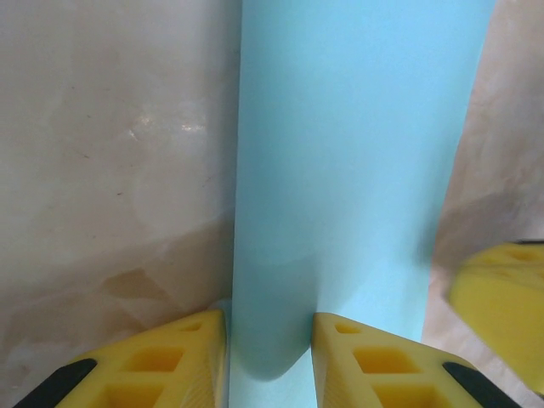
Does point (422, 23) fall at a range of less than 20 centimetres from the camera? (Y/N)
Y
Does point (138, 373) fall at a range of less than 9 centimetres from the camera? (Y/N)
Y
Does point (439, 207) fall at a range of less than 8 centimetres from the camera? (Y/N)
N
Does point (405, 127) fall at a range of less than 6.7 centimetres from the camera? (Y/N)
N
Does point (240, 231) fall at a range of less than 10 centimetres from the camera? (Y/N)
Y
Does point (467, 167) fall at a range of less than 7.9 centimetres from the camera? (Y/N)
N
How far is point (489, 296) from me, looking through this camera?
10.9 centimetres
